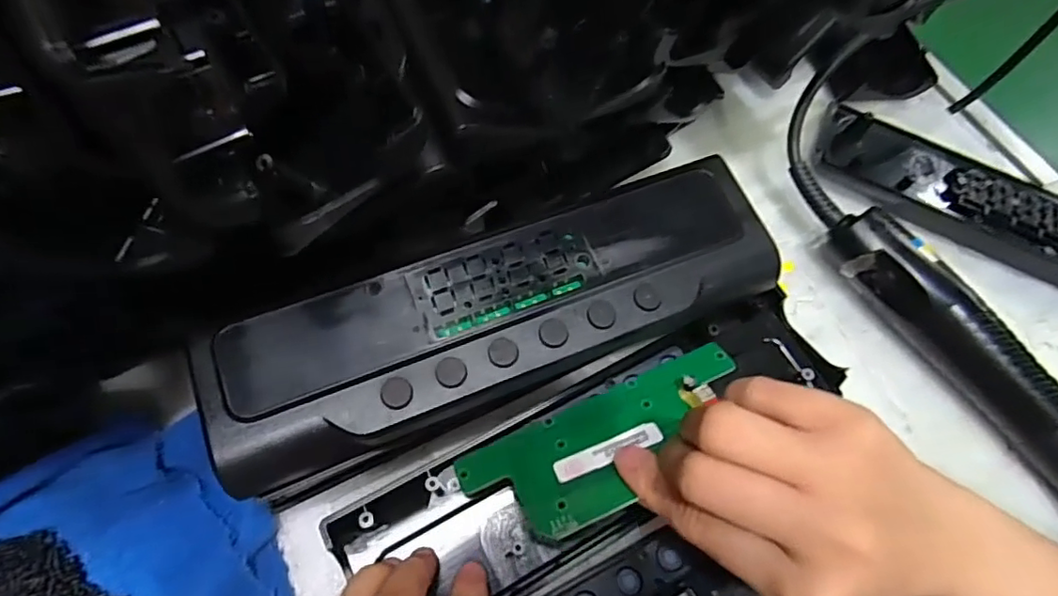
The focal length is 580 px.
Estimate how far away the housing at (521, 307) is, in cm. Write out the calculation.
Edge pixels: (204, 427), (757, 216)
Real size ≈ 24.8 cm
Size in pixels = √((757 − 204)² + (427 − 216)²) = 592 px
Depth = focal length × real size ÷ size in pixels = 580 × 24.8 ÷ 592 = 24.3 cm
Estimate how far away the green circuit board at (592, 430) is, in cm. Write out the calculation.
Edge pixels: (467, 495), (735, 361)
Real size ≈ 13.2 cm
Size in pixels = √((735 − 467)² + (495 − 361)²) = 300 px
Depth = focal length × real size ÷ size in pixels = 580 × 13.2 ÷ 300 = 25.5 cm
